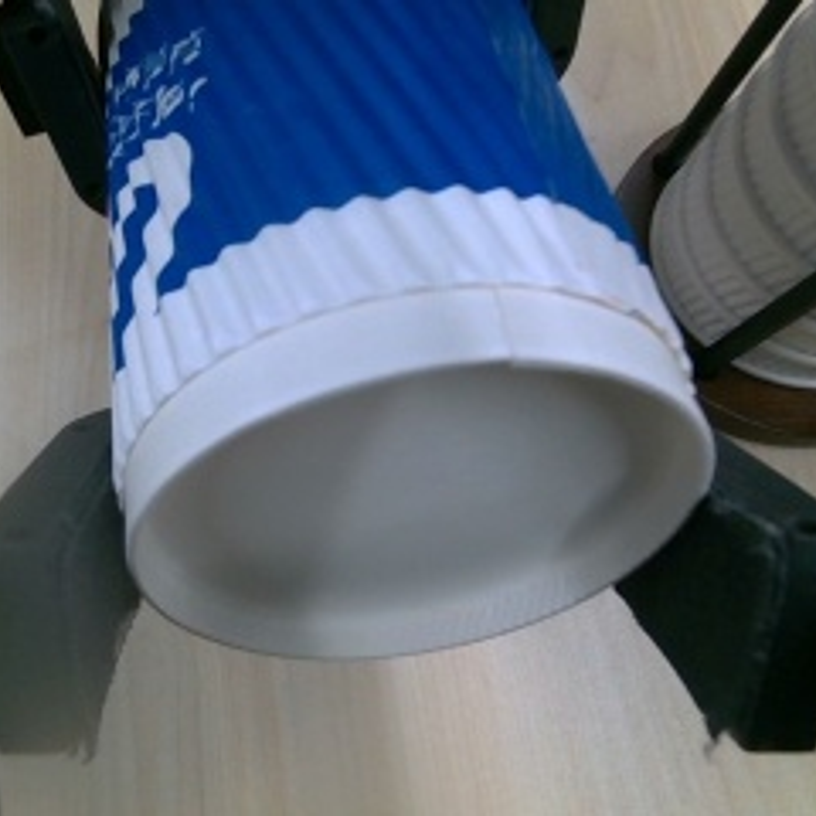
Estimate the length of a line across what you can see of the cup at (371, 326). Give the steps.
Physical span ≈ 5.1 cm
Endpoints: (114, 332), (671, 321)
Span in the image = √((671 − 114)² + (332 − 321)²) = 557 px
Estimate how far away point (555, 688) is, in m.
0.197
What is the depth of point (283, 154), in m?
0.065
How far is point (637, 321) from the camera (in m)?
0.063
